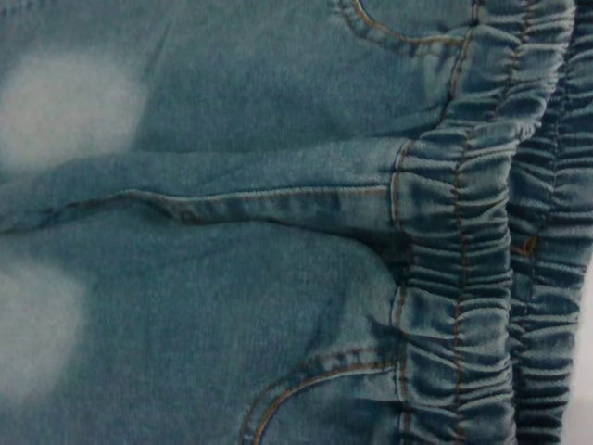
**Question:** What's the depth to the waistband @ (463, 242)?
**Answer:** Estimated at 0.214m.

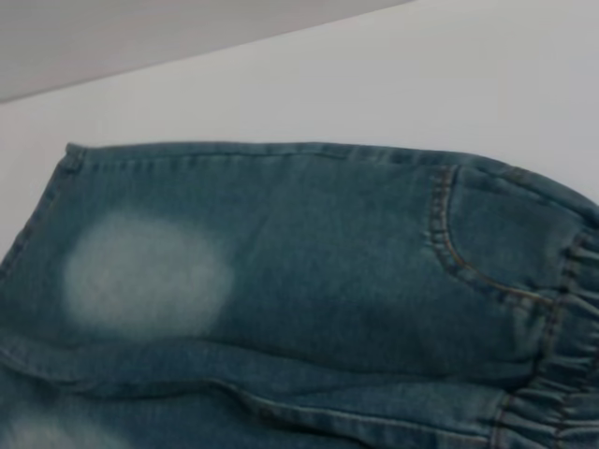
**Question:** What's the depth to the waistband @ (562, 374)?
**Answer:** Estimated at 0.259m.

